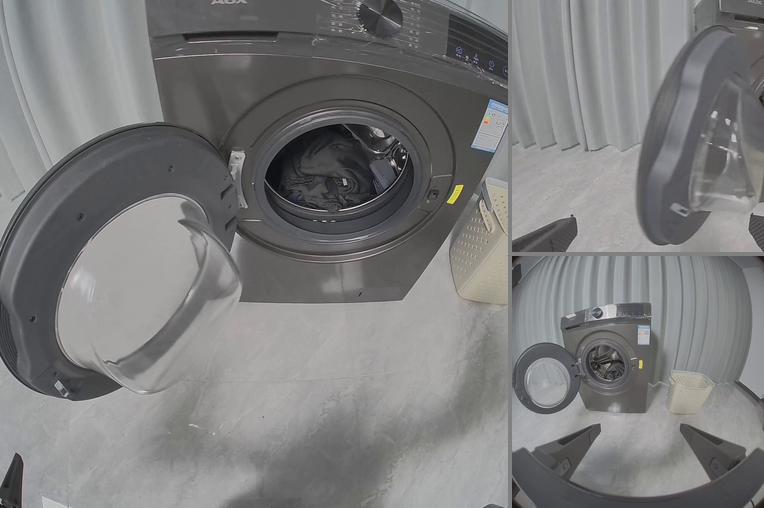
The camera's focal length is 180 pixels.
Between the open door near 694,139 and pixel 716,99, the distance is 7.4 cm.
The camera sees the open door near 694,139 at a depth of 22.3 cm.
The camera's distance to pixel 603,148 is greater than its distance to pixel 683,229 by 98.0 cm.
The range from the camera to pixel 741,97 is 27.0 cm.
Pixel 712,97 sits 23.4 cm from the camera.
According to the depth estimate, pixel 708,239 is 60.2 cm from the camera.
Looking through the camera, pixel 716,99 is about 24.8 cm away.
